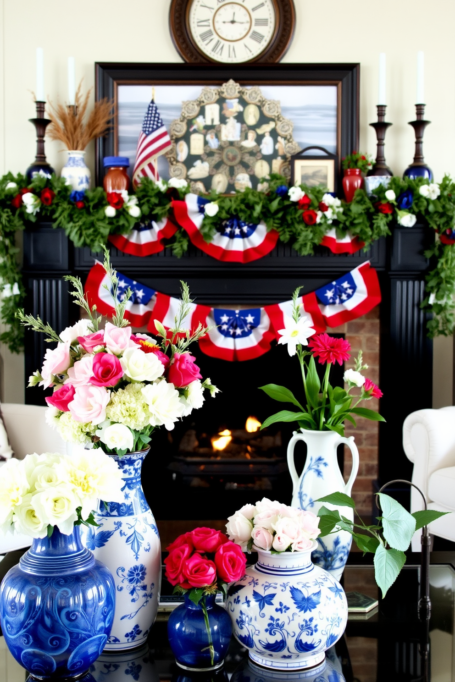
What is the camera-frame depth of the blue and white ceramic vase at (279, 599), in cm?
107.7
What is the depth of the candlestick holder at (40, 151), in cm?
307.0
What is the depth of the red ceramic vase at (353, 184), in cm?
306.6
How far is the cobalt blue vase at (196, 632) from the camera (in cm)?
108.3
